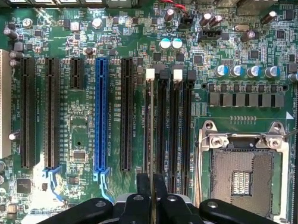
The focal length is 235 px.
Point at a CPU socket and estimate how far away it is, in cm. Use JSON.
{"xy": [245, 172], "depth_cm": 19.1}
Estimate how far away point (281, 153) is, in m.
0.191
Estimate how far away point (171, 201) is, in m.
0.108
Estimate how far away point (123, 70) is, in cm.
18.6
